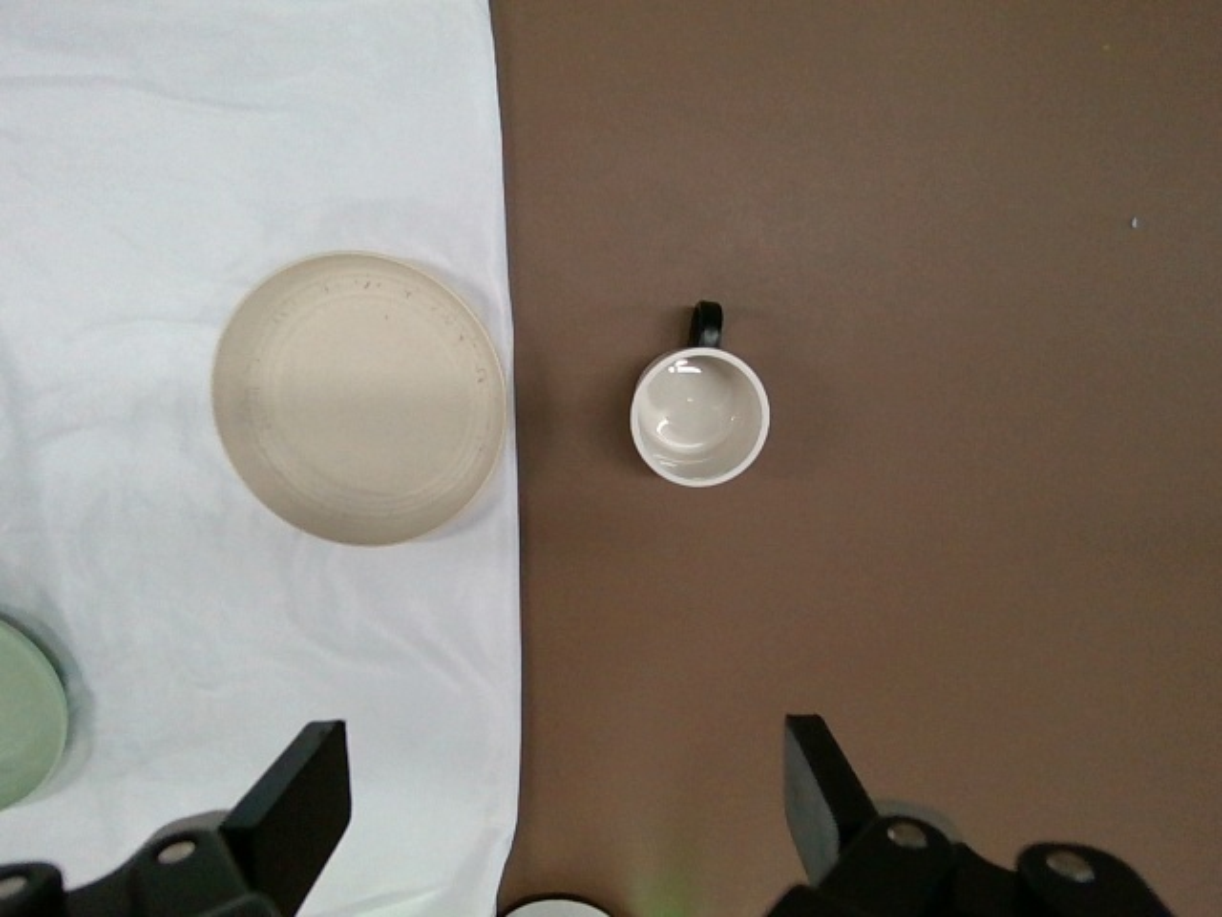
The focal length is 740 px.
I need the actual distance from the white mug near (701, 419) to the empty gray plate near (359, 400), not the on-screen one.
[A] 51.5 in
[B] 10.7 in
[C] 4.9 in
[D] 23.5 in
B
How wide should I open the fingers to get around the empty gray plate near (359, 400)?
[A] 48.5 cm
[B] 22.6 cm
B
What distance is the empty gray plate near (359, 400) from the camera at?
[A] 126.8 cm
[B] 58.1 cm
B
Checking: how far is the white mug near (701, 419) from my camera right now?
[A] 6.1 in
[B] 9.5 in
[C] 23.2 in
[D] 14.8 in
C
